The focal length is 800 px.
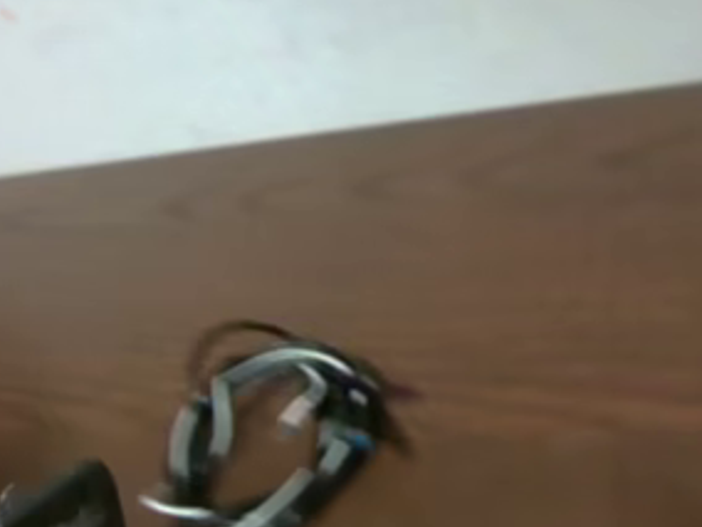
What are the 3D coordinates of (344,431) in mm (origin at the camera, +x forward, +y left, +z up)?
(398, 1, -81)

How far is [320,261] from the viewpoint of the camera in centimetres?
57.2

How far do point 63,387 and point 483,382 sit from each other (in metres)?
0.293

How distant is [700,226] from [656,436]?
15.6 cm

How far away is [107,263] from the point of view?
2.267 feet

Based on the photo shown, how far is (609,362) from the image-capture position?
1.268 ft

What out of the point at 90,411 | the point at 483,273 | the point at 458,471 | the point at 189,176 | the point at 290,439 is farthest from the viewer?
the point at 189,176

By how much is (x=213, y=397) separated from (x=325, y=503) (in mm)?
87

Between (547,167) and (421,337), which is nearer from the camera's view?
(421,337)

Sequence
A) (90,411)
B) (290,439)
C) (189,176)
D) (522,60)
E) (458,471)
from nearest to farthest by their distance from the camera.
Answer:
1. (458,471)
2. (290,439)
3. (90,411)
4. (522,60)
5. (189,176)

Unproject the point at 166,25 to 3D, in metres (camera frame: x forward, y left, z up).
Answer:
(0.745, 0.158, 0.210)

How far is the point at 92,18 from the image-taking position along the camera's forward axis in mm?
774

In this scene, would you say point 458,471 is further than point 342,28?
No

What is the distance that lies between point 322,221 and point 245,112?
0.205 metres

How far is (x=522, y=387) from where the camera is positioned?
0.399 metres

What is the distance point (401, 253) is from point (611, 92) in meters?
0.224

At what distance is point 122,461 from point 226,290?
145 millimetres

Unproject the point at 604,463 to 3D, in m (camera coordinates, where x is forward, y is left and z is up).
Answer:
(0.342, -0.111, -0.089)

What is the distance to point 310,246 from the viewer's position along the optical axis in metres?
0.592

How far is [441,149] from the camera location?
0.635 m

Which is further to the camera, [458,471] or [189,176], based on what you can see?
[189,176]

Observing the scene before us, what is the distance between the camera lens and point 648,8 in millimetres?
555

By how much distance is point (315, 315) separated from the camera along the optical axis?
52.0cm
